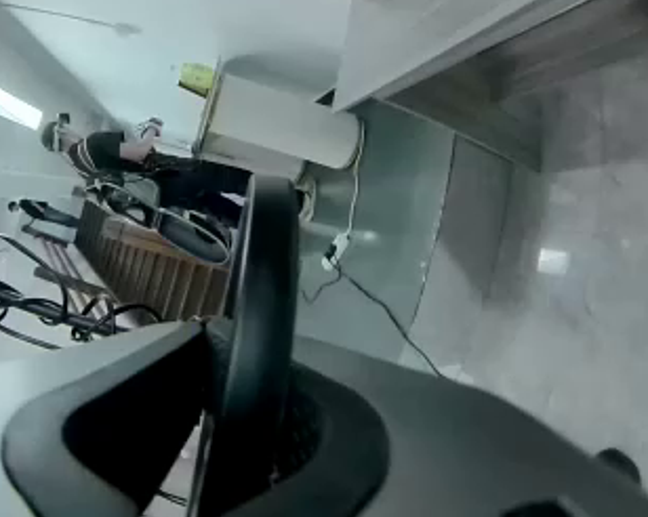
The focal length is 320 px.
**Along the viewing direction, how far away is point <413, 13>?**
Estimated at 0.484 meters.

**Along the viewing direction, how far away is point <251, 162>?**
Estimated at 1.618 meters.

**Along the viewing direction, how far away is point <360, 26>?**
Estimated at 0.671 meters.

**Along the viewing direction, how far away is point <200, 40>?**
Estimated at 1.276 meters.

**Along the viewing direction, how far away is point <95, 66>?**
Estimated at 1.689 meters.

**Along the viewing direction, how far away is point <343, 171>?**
Estimated at 1.648 meters.

